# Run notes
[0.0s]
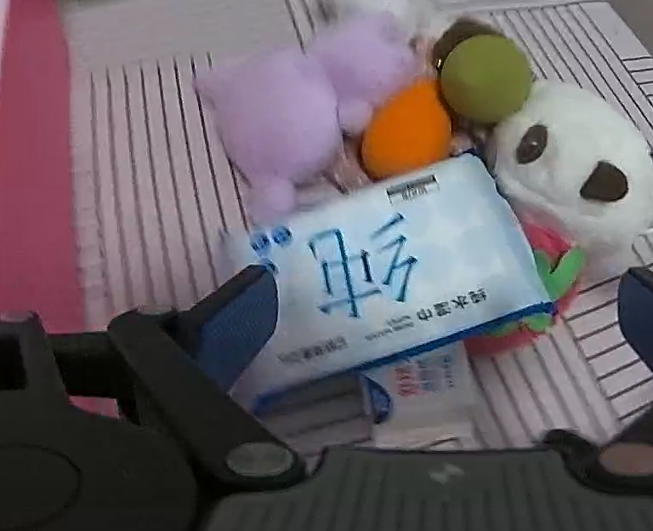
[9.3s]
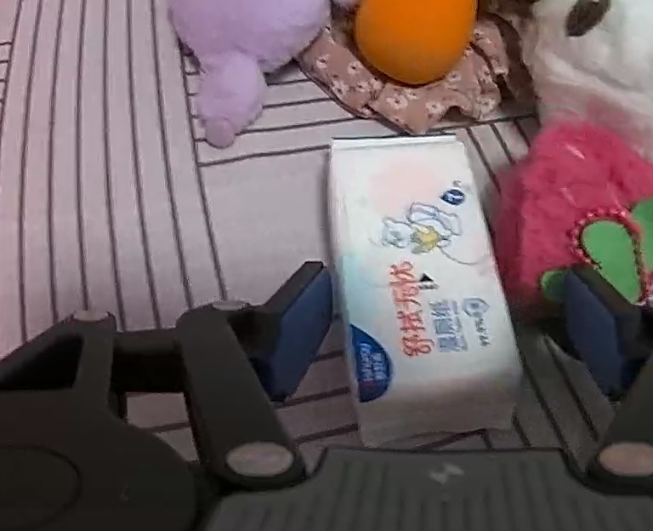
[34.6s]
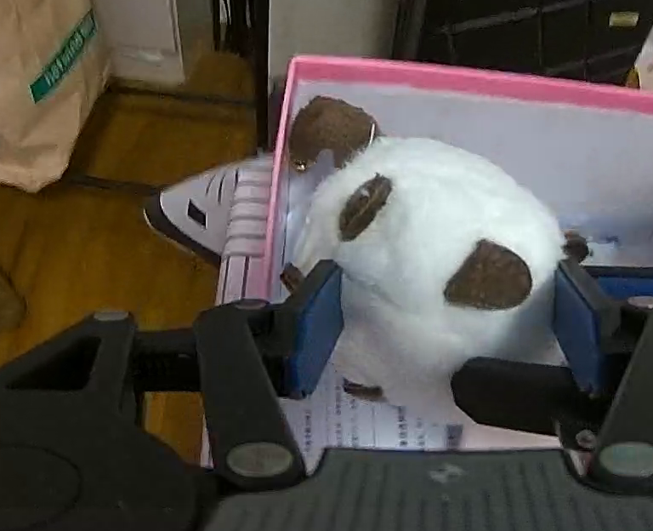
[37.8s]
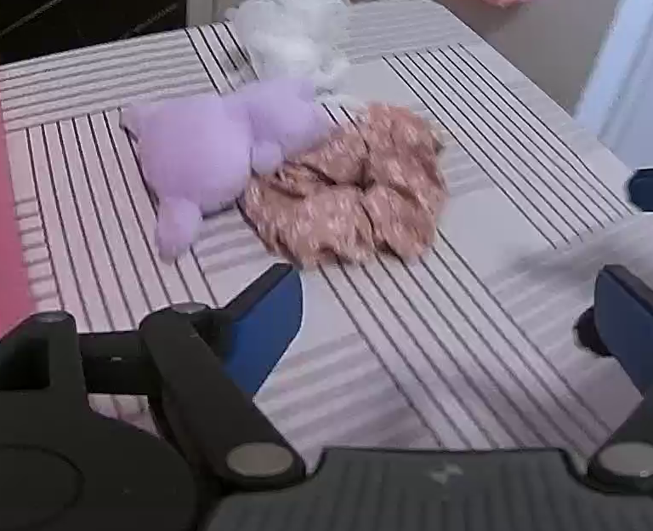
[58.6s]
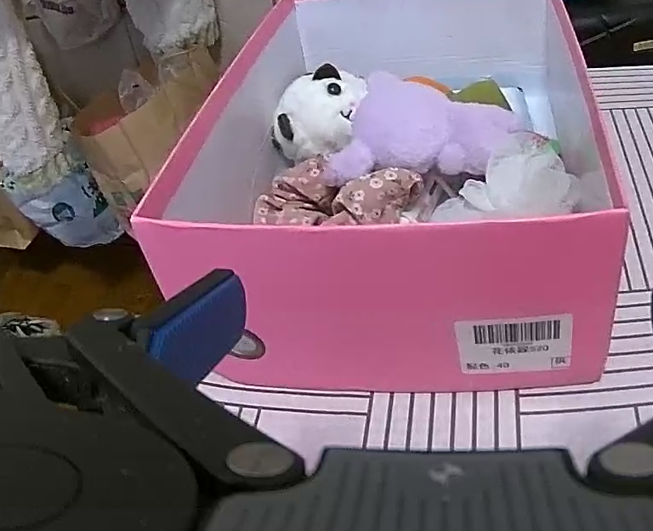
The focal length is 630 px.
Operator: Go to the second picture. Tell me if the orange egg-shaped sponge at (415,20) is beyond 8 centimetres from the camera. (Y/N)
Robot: Y
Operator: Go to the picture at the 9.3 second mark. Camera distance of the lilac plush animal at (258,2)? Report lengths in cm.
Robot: Around 19.6 centimetres.
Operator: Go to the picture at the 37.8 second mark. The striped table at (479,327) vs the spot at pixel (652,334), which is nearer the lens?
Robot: I'd say the spot at pixel (652,334).
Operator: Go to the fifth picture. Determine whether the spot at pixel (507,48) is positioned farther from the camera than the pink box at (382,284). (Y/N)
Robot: Y
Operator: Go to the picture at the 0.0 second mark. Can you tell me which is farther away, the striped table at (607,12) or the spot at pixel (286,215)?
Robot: The striped table at (607,12) is more distant.
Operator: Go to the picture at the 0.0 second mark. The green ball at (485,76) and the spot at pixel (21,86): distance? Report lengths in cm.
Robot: 20.0 centimetres
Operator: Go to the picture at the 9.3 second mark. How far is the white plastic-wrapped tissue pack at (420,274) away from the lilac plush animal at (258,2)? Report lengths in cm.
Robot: I'd say 10.5 centimetres.
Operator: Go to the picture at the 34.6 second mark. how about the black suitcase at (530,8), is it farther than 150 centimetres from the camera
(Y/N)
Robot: N
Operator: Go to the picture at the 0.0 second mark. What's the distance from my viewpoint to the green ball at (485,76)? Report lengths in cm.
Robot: The camera is 26.7 centimetres from the green ball at (485,76).
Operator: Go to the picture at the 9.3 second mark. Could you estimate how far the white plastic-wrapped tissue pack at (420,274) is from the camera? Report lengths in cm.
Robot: Maybe 16.5 centimetres.
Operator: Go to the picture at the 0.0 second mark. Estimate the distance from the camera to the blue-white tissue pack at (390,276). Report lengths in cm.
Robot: Close to 25.7 centimetres.
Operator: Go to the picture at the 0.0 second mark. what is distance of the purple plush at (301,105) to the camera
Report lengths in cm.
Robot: Looks like 29.2 centimetres.
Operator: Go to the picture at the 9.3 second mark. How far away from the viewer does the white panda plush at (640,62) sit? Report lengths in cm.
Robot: Depth: 16.1 centimetres.
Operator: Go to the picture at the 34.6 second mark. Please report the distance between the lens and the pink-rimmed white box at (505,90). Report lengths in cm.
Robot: It's about 23.7 centimetres away.
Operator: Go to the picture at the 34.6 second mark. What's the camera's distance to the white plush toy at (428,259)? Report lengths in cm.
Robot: 14.4 centimetres or so.
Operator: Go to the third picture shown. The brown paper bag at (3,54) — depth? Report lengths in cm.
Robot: 75.8 centimetres from the camera.
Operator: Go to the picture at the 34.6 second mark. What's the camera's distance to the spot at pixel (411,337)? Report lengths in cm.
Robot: The depth is 14.9 centimetres.
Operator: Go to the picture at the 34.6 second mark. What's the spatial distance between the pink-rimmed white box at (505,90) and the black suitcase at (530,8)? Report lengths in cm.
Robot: About 57.4 centimetres, straight-line.
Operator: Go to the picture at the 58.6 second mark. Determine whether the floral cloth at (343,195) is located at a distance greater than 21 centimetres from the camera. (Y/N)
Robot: Y
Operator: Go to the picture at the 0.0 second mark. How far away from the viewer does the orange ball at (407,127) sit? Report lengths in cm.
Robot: Roughly 28.6 centimetres.
